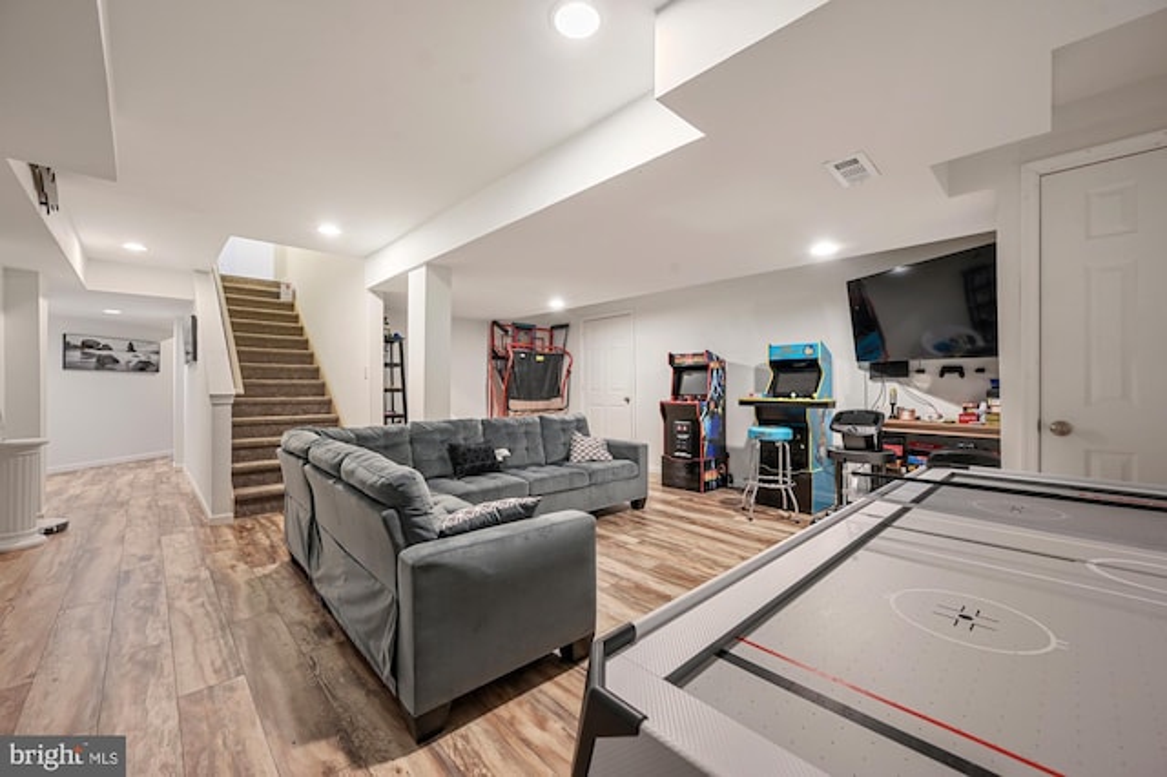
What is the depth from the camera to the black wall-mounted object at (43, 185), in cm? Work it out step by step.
Edges: (40, 164), (52, 214)
True size parallel to the image plane ~ 30.9 cm
Size in the image = sqrt((52 - 40)**2 + (214 - 164)**2) = 51 px
Focal length ~ 480 px
Distance = focal length * true size / size in the image = 480 * 30.9 / 51 = 290.8 cm
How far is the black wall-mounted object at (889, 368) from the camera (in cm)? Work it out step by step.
Edges: (868, 370), (909, 368)
True size parallel to the image plane ~ 35.6 cm
Size in the image = sqrt((909 - 868)**2 + (370 - 368)**2) = 41 px
Distance = focal length * true size / size in the image = 480 * 35.6 / 41 = 416.8 cm
